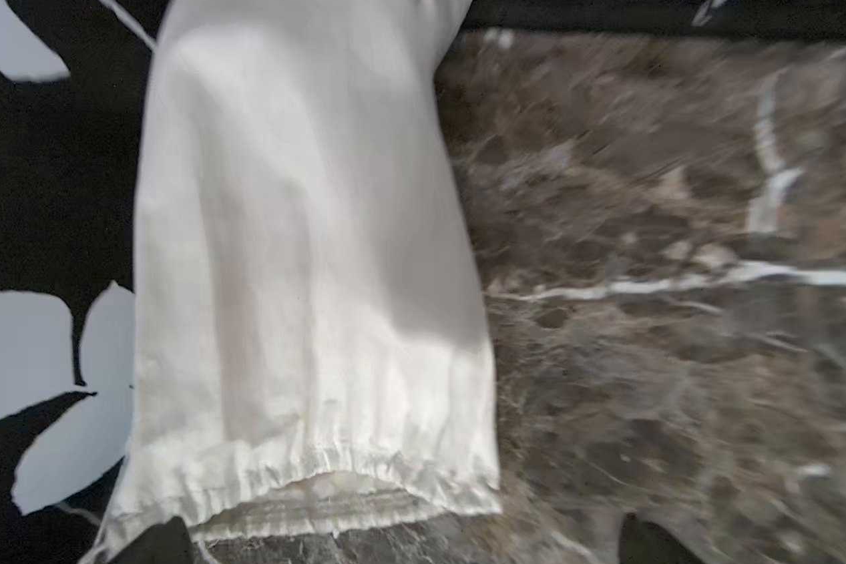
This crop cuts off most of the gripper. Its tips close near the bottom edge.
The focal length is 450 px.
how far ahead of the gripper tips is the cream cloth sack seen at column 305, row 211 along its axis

129 millimetres.

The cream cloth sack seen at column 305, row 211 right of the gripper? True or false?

false

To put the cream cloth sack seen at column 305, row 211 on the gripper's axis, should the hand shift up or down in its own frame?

Up.

